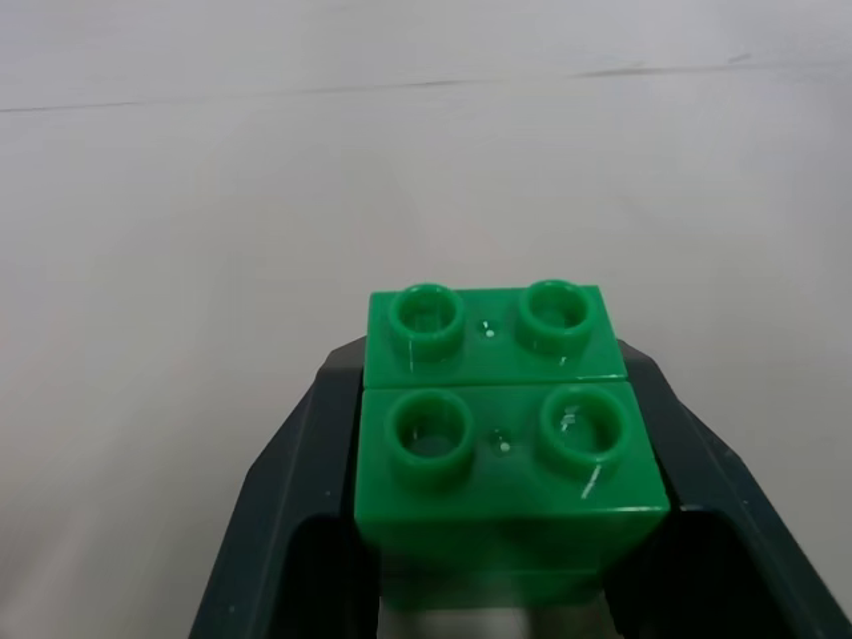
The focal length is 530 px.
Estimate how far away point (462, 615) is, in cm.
7.8
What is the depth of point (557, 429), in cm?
6.3
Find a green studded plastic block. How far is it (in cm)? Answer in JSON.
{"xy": [542, 333], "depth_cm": 6.8}
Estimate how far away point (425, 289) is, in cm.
7.2
